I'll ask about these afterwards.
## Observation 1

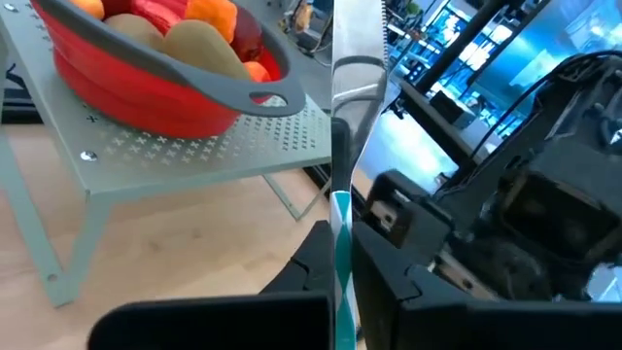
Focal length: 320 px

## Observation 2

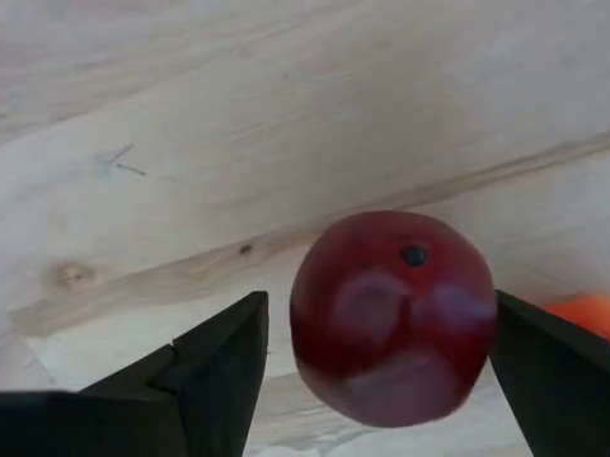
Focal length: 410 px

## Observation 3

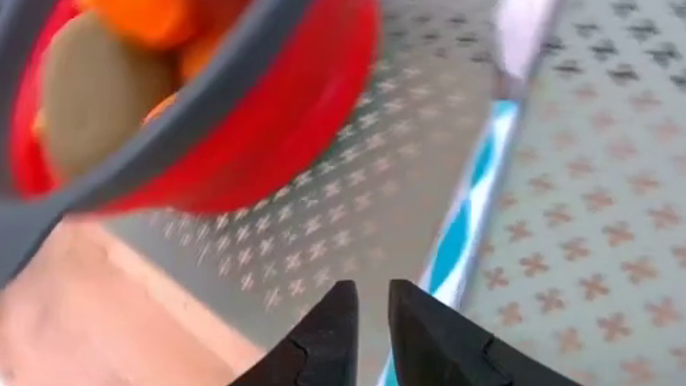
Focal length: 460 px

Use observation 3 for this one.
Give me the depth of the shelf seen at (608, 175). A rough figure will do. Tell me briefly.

Approximately 13 cm.

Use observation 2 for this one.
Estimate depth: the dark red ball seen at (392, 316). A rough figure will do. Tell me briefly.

Maybe 7 cm.

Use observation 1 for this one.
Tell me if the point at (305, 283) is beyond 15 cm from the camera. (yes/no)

No.

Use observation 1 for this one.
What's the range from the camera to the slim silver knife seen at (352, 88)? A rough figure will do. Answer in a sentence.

It's about 8 cm away.

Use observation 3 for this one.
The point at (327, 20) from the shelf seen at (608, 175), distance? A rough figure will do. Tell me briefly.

approx 9 cm

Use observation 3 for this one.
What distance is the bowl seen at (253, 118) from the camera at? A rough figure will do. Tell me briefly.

Roughly 13 cm from the viewpoint.

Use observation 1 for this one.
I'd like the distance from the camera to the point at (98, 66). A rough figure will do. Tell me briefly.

18 cm.

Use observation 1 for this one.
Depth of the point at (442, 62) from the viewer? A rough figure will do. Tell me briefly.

Maybe 101 cm.

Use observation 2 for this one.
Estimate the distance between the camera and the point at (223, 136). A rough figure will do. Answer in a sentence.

Its depth is about 10 cm.

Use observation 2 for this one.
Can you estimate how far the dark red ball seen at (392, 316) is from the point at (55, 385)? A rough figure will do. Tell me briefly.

Straight line: 13 cm.

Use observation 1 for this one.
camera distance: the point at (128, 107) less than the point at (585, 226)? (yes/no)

No.

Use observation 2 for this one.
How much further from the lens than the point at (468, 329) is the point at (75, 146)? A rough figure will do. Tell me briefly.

Around 4 cm, I think.

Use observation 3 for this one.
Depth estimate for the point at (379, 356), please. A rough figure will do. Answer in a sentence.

The point at (379, 356) sits about 14 cm away.

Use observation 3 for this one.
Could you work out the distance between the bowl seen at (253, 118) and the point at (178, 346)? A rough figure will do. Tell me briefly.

About 33 cm, straight-line.

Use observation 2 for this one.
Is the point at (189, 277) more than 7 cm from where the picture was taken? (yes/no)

Yes.

